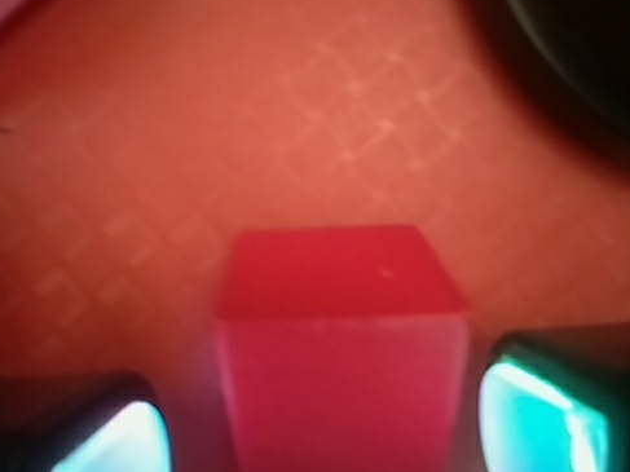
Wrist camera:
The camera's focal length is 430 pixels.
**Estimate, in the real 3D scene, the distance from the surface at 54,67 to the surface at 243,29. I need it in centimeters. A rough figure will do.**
It's about 3 cm.

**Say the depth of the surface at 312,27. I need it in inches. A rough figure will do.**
That's 3 in.

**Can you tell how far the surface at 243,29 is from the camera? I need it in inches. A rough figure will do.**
It's about 3 in away.

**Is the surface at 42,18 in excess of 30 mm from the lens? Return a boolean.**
True

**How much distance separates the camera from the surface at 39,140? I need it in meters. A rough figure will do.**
Looks like 0.07 m.

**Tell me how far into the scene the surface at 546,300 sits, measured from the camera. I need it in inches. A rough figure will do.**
Close to 3 in.

